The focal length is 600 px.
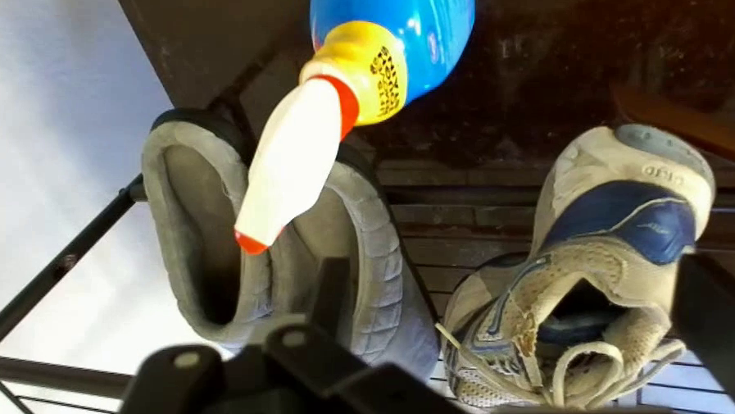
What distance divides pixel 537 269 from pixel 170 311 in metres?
0.838

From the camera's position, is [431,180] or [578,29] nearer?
[578,29]

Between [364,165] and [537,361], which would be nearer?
[537,361]

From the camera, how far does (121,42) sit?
0.891 metres

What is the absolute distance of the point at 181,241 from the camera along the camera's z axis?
45.6cm

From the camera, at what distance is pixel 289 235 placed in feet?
1.397

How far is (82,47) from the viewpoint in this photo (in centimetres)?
83.5

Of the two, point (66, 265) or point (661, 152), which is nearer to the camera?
point (661, 152)

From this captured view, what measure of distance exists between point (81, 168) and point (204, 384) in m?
0.838

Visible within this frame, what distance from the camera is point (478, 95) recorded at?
523 millimetres

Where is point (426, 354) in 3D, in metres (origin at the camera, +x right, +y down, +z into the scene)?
(0.049, 0.121, 0.493)

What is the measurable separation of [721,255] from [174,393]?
0.577 meters

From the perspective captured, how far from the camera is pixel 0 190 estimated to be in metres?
0.755

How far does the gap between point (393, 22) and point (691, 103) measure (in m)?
0.269

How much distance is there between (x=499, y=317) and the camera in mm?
358

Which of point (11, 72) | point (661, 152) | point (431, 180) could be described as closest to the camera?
point (661, 152)

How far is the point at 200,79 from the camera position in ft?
2.010

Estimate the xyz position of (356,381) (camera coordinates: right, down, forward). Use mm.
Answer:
(-2, 27, 95)

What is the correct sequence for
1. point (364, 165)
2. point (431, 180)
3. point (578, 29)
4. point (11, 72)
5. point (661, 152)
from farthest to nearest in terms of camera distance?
point (11, 72) > point (431, 180) > point (578, 29) > point (364, 165) > point (661, 152)

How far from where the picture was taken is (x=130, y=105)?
3.008ft

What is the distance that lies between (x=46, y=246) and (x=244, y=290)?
0.504 meters

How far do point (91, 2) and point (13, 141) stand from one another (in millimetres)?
222

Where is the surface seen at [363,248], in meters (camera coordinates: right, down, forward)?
(-0.002, 0.027, 0.393)
